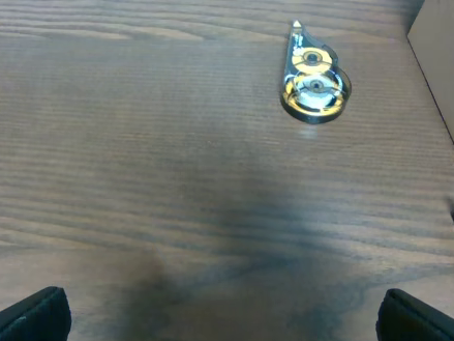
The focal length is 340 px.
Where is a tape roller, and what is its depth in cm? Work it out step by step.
Location: (315, 92)
Opposite edges: (285, 69), (348, 78)
Apparent span = sqrt((348 - 285)^2 + (78 - 69)^2) = 64 px
Actual span ≈ 4.4 cm
Distance = focal length * actual span / apparent span = 340 * 4.4 / 64 = 23.4 cm
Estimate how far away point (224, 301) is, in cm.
17.5
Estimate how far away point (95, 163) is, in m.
0.218
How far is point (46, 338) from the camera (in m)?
0.085
